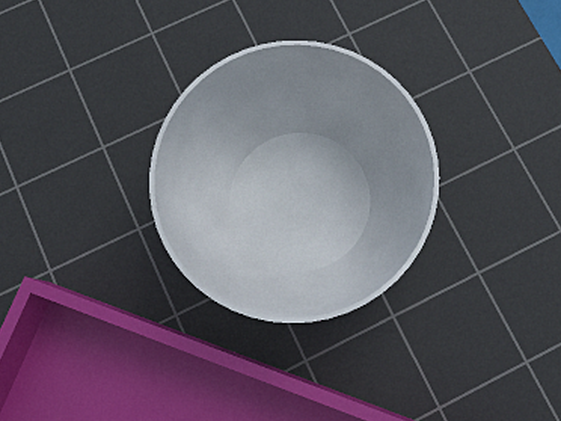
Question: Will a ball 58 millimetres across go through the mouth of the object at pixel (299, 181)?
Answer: yes

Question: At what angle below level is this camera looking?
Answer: 79 deg

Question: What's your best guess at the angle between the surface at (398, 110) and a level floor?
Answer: 80 deg

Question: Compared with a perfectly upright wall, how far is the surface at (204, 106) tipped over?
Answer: 14 deg

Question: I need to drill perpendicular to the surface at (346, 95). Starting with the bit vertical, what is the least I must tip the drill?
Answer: 63 deg

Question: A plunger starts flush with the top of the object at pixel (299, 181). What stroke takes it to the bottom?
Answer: 57 millimetres

